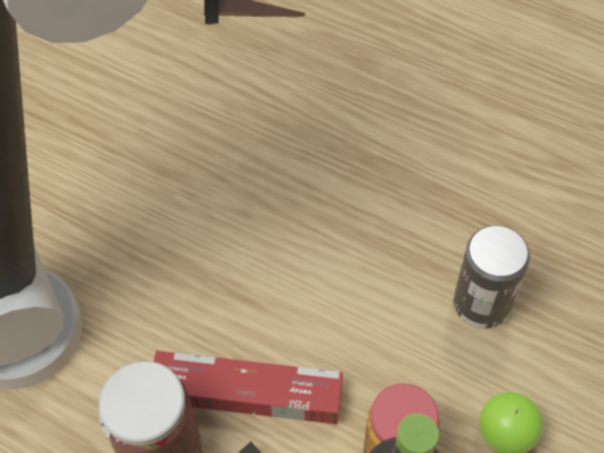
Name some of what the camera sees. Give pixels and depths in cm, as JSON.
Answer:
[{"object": "can", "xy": [491, 276], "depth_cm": 100.9}]

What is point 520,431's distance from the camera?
0.991m

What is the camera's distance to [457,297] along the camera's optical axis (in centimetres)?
109.7

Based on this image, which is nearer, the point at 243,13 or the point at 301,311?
the point at 243,13

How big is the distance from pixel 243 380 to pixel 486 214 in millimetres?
363

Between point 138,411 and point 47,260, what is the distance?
0.320 m

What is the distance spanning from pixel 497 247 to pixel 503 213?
173mm

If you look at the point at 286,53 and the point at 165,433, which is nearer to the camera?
the point at 165,433

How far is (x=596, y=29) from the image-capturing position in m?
1.338

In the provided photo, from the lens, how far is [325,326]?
43.87 inches

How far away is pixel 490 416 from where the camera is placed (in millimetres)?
1005

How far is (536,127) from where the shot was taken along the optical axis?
125.4 cm

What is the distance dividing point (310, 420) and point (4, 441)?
32.4 cm

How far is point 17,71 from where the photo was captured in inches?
30.33

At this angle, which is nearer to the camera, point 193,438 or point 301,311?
point 193,438

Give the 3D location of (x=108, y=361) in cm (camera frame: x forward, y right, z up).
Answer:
(109.5, -21.4, -15.0)

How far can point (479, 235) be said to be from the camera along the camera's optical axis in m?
1.032

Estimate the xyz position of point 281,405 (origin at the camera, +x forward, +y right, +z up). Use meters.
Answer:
(1.029, -0.021, -0.186)
